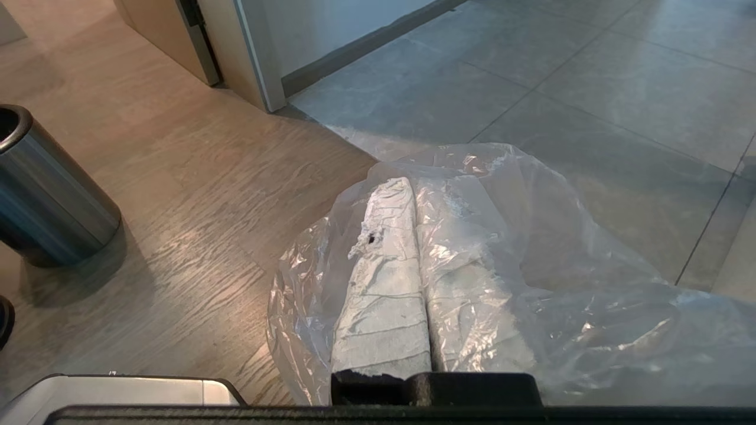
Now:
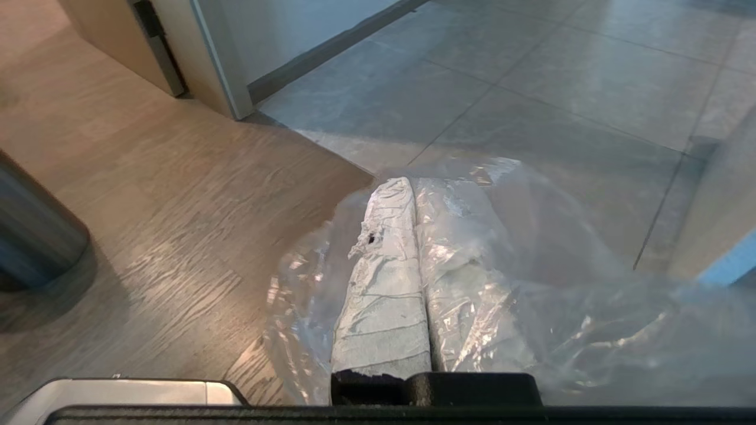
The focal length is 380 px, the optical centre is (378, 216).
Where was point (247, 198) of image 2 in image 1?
[274, 191]
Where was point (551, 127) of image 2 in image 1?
[590, 138]
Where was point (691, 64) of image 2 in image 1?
[748, 77]
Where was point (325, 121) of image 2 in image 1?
[356, 118]
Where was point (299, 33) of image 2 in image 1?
[336, 28]
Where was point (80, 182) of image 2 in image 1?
[115, 164]
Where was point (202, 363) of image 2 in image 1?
[220, 354]
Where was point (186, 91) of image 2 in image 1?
[222, 80]
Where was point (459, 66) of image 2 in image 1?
[497, 69]
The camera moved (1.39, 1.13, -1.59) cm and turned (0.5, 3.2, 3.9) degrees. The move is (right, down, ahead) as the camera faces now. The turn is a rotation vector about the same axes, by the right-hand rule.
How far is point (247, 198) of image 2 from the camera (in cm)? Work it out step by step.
Same point in image 1: (274, 191)
Lens distortion: small
With the camera's turn undone = (274, 191) rotated by (-0.5, -3.2, -3.9) degrees = (249, 202)
Shift in y = 202 − 198 = 4 px, too small to triangulate
Depth by eye ≈ 104.8 cm
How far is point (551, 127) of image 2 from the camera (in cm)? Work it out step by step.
Same point in image 1: (590, 138)
Lens distortion: small
With the camera's turn undone = (590, 138) rotated by (-0.5, -3.2, -3.9) degrees = (557, 131)
Shift in x = 557 − 551 = 6 px, too small to triangulate
Depth by eye ≈ 121.3 cm
